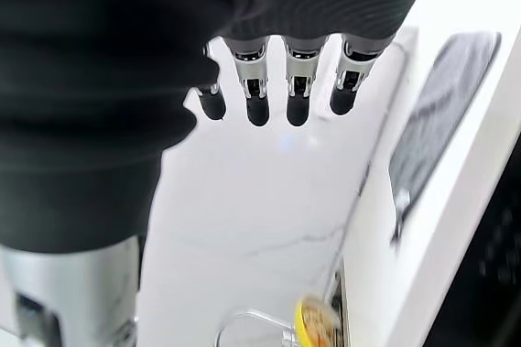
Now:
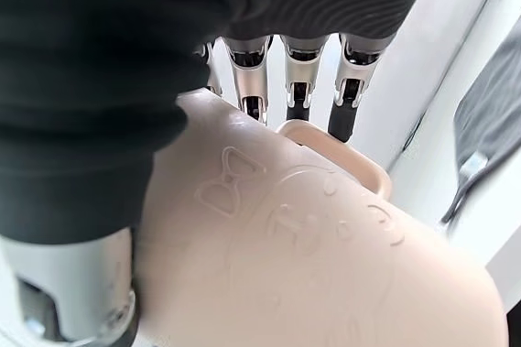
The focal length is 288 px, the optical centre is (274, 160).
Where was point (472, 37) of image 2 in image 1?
[394, 108]
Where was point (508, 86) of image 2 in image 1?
[415, 144]
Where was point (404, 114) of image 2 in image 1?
[355, 170]
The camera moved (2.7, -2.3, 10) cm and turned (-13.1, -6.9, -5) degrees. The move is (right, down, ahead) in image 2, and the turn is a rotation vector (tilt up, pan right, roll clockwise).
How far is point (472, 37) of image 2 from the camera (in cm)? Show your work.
In image 1: (394, 108)
Lens distortion: small
Corrected for the turn = (394, 108) rotated by (13.1, 6.9, 5) degrees = (455, 44)
Disparity in x = 455 − 472 = -17 px
Pixels from centre = 455 − 274 = 181 px
Depth = (focal length × move right − pixels from centre × move ahead) / disparity = (288 × 2.7 − 181 × 10) / (-17) = (777.6 − 1810) / (-17) = -1032.4 / (-17) = 60.7 cm
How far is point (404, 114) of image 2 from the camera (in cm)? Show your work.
In image 1: (355, 170)
Lens distortion: small
Corrected for the turn = (355, 170) rotated by (13.1, 6.9, 5) degrees = (397, 112)
Disparity in x = 397 − 404 = -7 px, too small to triangulate
Estimated depth ≈ 75.7 cm
